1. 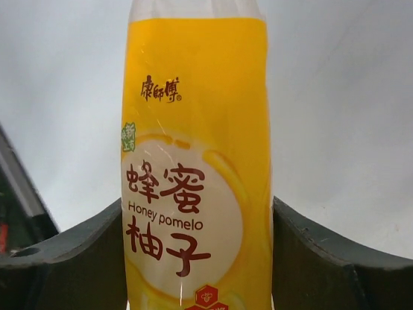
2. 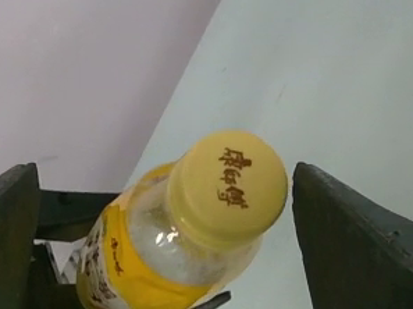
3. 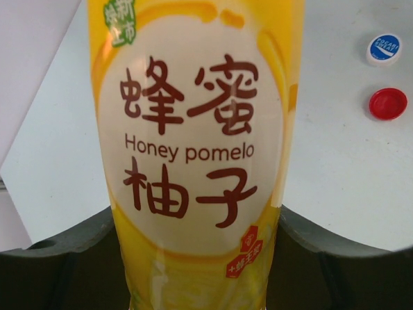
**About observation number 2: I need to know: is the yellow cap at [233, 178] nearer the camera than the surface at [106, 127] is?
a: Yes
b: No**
a: Yes

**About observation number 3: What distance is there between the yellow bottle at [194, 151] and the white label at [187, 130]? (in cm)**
0.5 cm.

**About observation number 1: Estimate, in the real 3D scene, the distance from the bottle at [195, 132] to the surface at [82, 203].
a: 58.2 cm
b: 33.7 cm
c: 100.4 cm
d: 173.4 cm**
b: 33.7 cm

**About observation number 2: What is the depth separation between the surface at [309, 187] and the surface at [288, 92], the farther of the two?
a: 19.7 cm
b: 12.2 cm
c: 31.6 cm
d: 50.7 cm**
d: 50.7 cm

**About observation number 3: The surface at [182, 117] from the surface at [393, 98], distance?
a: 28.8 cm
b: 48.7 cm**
a: 28.8 cm

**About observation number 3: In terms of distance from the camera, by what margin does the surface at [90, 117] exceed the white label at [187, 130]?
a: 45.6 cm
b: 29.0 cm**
a: 45.6 cm

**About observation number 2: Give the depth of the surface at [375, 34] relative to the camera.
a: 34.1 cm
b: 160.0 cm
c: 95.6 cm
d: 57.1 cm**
d: 57.1 cm

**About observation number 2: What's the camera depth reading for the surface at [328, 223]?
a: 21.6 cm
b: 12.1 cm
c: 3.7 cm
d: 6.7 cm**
b: 12.1 cm

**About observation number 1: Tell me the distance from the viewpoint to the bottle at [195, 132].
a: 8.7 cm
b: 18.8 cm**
a: 8.7 cm

